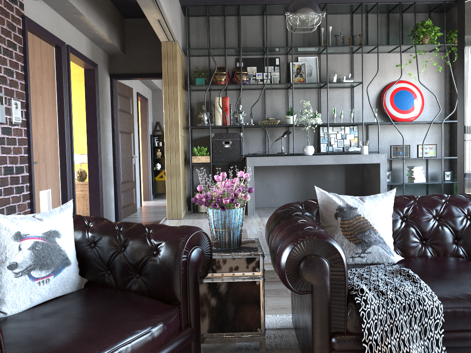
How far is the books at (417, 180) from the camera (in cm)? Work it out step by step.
Opposite edges: (407, 180), (425, 180)
Actual span ≈ 30.0 cm
Apparent span = 425 - 407 = 18 px
Focal length ≈ 410 px
Distance from the camera = focal length × actual span / apparent span = 410 × 30.0 / 18 = 683.3 cm
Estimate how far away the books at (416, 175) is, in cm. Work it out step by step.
Opposite edges: (406, 174), (424, 175)
Actual span ≈ 30.0 cm
Apparent span = √((424 - 406)² + (175 - 174)²) = 18 px
Distance from the camera = focal length × actual span / apparent span = 410 × 30.0 / 18 = 683.3 cm
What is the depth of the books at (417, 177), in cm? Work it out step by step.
Opposite edges: (407, 177), (424, 176)
Actual span ≈ 27.9 cm
Apparent span = √((424 - 407)² + (177 - 176)²) = 17 px
Distance from the camera = focal length × actual span / apparent span = 410 × 27.9 / 17 = 672.9 cm
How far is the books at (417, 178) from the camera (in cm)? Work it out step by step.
Opposite edges: (407, 178), (425, 178)
Actual span ≈ 28.9 cm
Apparent span = 425 - 407 = 18 px
Distance from the camera = focal length × actual span / apparent span = 410 × 28.9 / 18 = 658.3 cm
